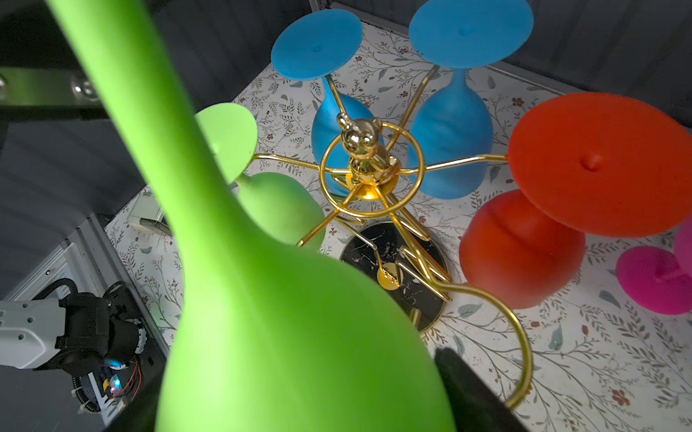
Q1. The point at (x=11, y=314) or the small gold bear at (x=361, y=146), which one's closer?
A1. The small gold bear at (x=361, y=146) is closest.

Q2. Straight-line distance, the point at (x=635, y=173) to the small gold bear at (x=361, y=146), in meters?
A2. Roughly 0.128 meters in a straight line.

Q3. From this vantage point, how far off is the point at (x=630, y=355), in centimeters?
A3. Somewhere near 38.5 centimeters.

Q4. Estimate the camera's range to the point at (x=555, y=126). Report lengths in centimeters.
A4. I'd say 17.0 centimeters.

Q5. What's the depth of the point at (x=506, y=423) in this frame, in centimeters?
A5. It's roughly 7.1 centimeters from the lens.

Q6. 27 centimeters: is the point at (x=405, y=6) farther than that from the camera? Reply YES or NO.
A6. YES

